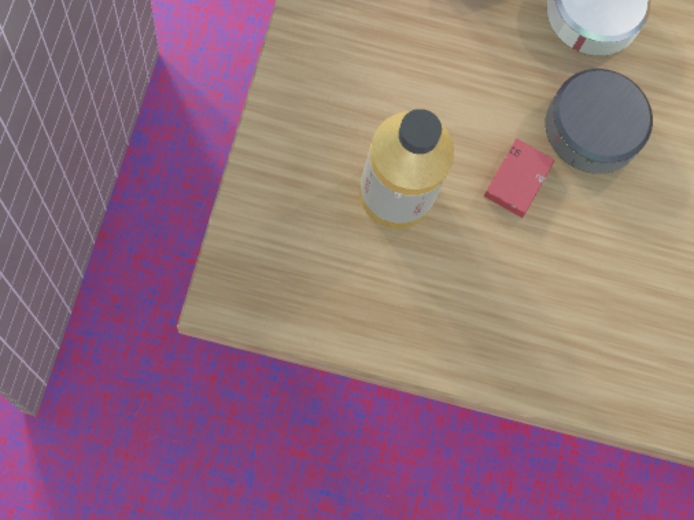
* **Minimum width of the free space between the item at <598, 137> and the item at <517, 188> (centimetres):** 0.9
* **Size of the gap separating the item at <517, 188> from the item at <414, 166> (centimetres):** 4.1
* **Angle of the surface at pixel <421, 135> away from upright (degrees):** 90
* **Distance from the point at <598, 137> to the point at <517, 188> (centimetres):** 7.8
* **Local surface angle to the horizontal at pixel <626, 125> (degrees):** 0
